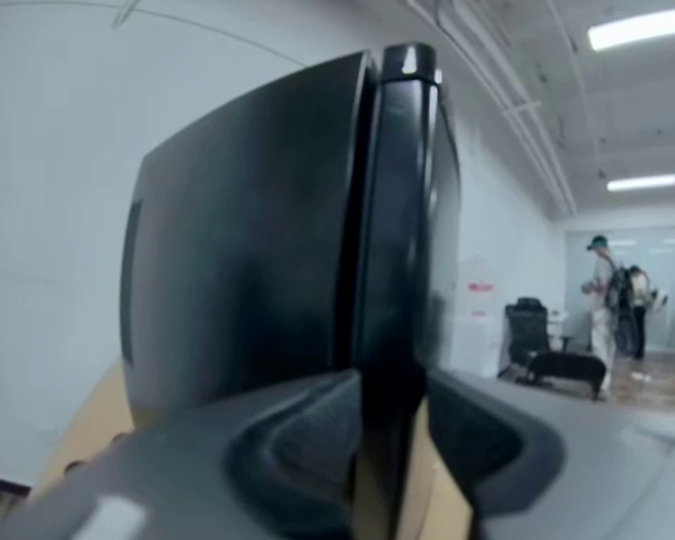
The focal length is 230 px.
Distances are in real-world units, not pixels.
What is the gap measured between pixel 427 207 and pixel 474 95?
2.914 metres

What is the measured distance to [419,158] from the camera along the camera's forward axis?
94mm

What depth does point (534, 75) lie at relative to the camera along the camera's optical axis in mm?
1592

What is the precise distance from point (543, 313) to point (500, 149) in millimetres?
2047

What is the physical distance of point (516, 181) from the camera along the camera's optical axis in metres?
2.381

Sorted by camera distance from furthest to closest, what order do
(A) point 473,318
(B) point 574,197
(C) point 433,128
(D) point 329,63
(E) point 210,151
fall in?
(B) point 574,197 > (A) point 473,318 > (E) point 210,151 > (D) point 329,63 > (C) point 433,128

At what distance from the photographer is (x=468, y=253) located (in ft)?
5.595

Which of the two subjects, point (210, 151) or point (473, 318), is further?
point (473, 318)

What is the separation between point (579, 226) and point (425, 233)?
5.709 metres

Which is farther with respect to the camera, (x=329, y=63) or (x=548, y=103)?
(x=548, y=103)

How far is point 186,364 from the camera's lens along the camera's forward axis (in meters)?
0.156

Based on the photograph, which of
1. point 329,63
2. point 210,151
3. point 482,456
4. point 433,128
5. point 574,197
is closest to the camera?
point 482,456

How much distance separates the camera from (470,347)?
1.431m

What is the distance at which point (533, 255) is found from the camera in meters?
2.752

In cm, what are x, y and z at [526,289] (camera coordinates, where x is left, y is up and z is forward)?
(-267.2, -31.4, 260.0)

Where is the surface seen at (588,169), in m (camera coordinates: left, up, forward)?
(-4.806, 1.994, 2.619)

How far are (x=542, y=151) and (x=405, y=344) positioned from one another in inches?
129.17

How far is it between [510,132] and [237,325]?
3829mm

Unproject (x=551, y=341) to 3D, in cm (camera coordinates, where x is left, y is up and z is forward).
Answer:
(-238.3, -87.8, 188.2)

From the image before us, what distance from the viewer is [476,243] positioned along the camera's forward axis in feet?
5.808

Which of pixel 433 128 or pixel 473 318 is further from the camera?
pixel 473 318

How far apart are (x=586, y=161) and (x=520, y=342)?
409.2 cm

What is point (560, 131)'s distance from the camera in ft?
7.082
